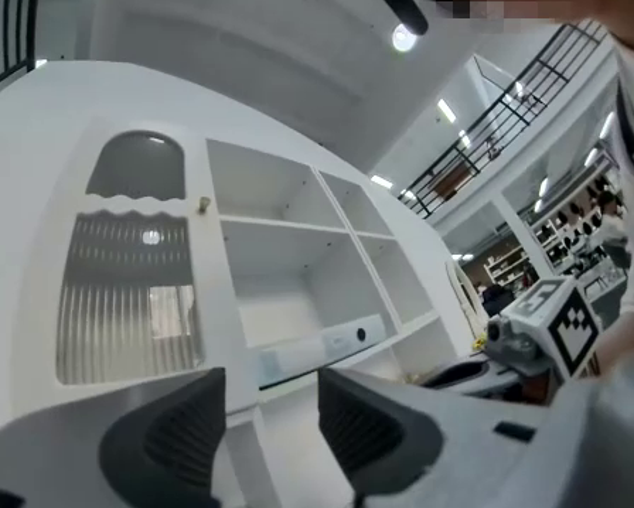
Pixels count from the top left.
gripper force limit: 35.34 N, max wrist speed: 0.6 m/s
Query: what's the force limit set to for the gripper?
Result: 35.34 N
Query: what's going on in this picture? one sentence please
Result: a gripper with two dark ridged fingers is in front of a white cabinet that has open shelves and a ribbed glass door, with a busy indoor space off to the right.
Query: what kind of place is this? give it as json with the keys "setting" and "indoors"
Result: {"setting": "large open room with an upper level behind a black railing", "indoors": true}
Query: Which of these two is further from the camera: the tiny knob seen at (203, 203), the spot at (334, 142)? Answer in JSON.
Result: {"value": "spot at (334, 142)"}
